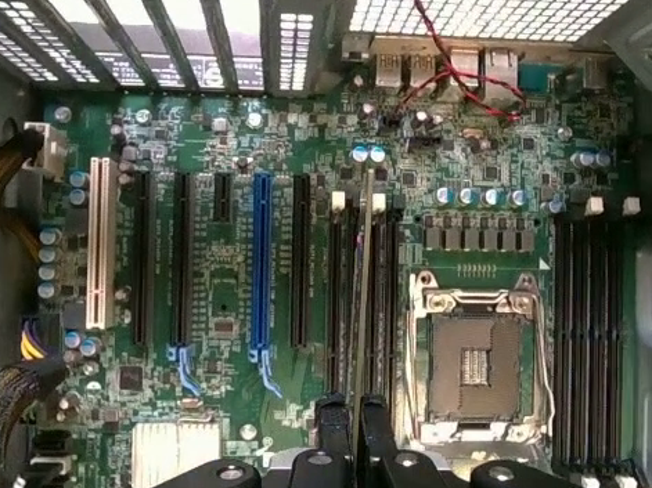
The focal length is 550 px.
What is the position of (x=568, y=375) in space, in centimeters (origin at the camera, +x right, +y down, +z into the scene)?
(13.2, 7.2, 29.7)

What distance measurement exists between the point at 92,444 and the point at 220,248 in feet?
0.399

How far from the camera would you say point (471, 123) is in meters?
0.302

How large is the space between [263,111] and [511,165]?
0.452 feet

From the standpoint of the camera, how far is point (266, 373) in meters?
0.269

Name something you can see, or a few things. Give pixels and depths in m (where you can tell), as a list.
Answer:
- motherboard (222, 311): 0.284 m
- ram (360, 285)

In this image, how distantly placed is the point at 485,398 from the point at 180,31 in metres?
0.233

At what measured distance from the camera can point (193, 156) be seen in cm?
28.7

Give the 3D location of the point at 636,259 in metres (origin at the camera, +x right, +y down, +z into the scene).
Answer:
(0.173, 0.009, 0.307)

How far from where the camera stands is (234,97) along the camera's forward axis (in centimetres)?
29.1

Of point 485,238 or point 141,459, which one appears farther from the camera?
point 485,238

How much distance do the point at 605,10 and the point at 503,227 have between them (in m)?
0.112

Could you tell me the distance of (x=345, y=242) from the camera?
0.290m

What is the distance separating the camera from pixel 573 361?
29.5cm

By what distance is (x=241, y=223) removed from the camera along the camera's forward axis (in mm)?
287

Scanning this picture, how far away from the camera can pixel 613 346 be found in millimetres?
297

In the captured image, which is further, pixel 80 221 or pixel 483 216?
pixel 483 216
